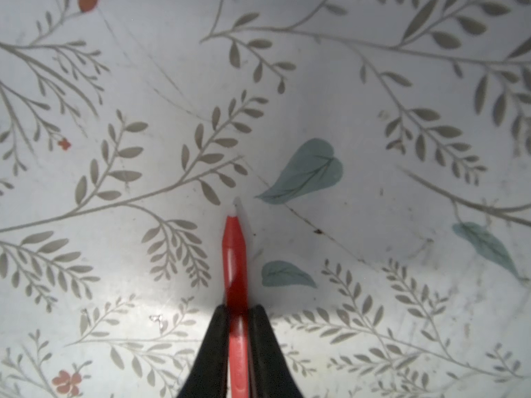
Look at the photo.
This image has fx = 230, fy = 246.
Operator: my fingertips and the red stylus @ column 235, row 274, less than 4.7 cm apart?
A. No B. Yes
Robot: B.
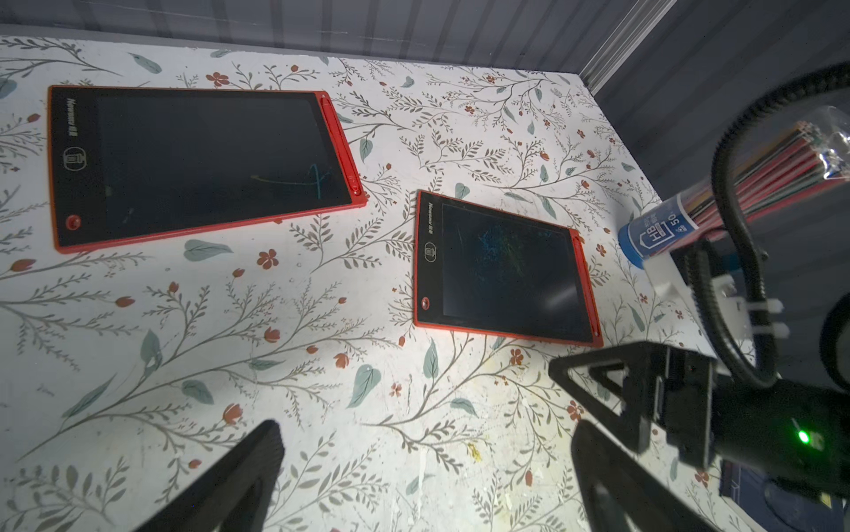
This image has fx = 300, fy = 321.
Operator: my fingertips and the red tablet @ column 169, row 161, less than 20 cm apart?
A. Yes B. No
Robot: B.
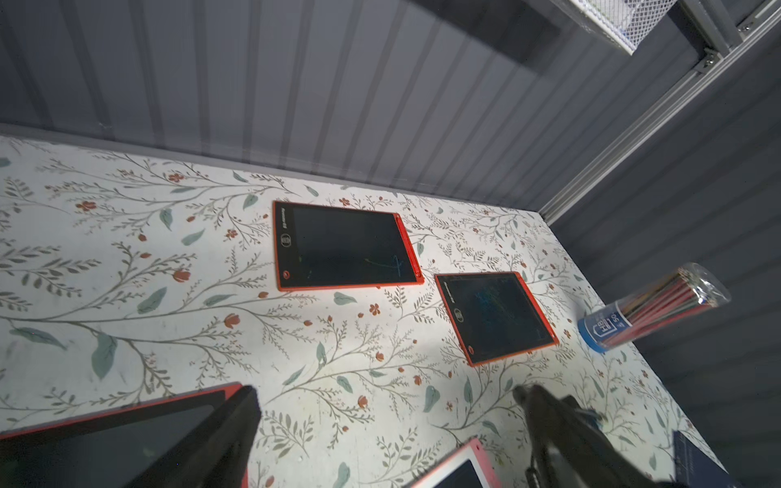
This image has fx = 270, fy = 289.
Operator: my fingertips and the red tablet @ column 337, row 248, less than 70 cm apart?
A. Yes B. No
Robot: A.
